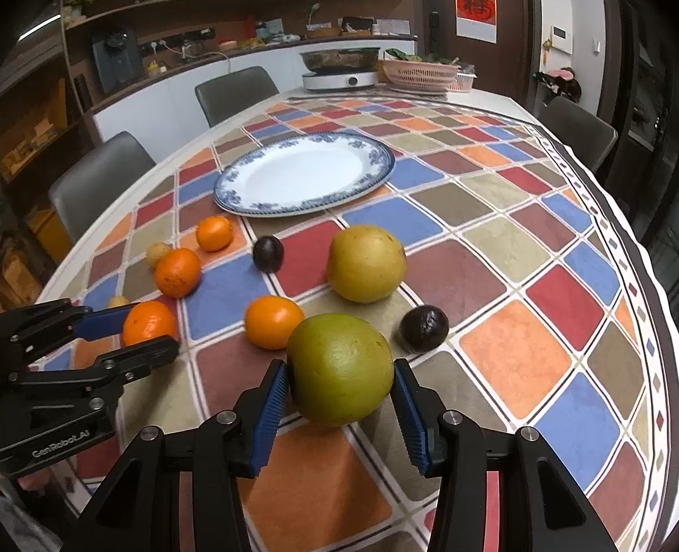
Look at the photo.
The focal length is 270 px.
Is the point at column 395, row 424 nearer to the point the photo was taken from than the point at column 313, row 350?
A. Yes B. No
B

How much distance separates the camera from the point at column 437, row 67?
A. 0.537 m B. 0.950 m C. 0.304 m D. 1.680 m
A

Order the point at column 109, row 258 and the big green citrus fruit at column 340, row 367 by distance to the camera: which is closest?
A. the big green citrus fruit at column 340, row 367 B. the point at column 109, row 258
A

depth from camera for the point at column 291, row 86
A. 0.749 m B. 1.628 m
B

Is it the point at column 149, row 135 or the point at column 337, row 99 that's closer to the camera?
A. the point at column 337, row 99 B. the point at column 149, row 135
A

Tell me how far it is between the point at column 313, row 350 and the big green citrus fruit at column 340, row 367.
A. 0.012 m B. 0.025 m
A

